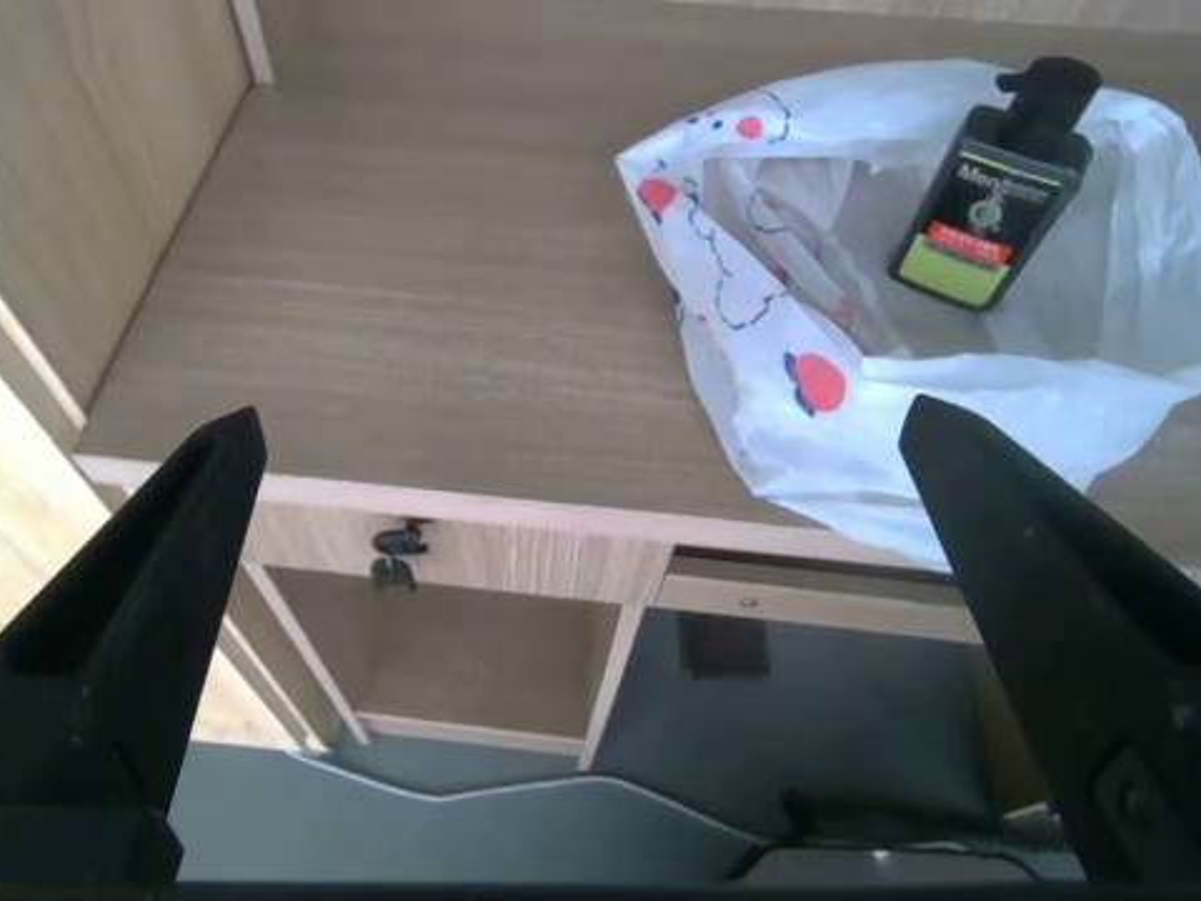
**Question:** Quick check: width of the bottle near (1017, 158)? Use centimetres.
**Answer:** 6.4 centimetres

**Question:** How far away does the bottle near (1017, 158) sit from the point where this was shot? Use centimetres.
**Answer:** 40.8 centimetres

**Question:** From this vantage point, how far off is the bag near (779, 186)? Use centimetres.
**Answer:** 52.7 centimetres

